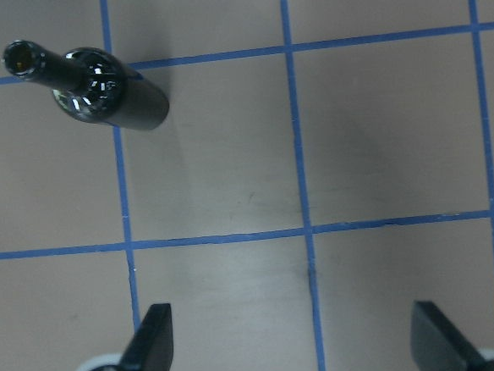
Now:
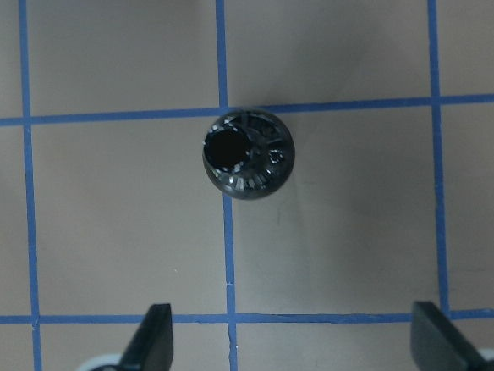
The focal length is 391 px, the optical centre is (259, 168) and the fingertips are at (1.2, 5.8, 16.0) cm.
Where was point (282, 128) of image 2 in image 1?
[120, 67]
